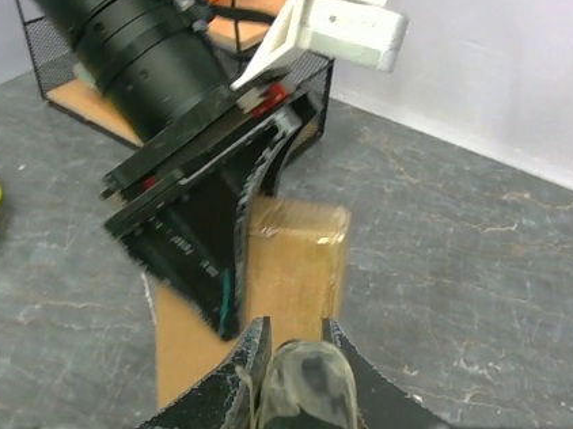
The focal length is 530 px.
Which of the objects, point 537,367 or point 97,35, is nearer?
point 97,35

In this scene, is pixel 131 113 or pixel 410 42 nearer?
pixel 131 113

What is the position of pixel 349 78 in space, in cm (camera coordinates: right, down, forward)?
(8.4, -17.8, 71.2)

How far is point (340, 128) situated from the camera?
2.174 ft

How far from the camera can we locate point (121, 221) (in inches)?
9.55

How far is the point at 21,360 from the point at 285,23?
32.4 centimetres

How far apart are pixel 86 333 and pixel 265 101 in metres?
0.28

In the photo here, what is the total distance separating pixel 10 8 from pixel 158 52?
0.62m

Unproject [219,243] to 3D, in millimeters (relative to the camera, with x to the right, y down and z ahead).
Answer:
(-31, 14, 250)

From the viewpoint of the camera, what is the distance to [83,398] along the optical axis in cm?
37.7

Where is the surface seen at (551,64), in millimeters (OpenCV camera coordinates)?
(288, -162, 577)

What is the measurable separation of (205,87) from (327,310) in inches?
4.76

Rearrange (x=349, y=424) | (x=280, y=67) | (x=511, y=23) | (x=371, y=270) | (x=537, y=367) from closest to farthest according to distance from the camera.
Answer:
(x=349, y=424), (x=280, y=67), (x=537, y=367), (x=371, y=270), (x=511, y=23)

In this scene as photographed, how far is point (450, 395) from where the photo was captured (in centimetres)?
39.8

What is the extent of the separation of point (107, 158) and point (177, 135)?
14.80 inches

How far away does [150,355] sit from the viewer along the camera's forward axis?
407 millimetres

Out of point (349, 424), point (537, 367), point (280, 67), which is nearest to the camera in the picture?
point (349, 424)

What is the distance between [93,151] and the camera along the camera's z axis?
1.937ft

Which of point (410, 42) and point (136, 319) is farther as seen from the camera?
point (410, 42)

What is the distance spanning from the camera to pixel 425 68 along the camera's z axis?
25.74 inches

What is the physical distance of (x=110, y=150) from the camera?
0.59 metres

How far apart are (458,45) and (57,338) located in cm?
51.9

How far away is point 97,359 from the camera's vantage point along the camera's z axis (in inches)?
15.80
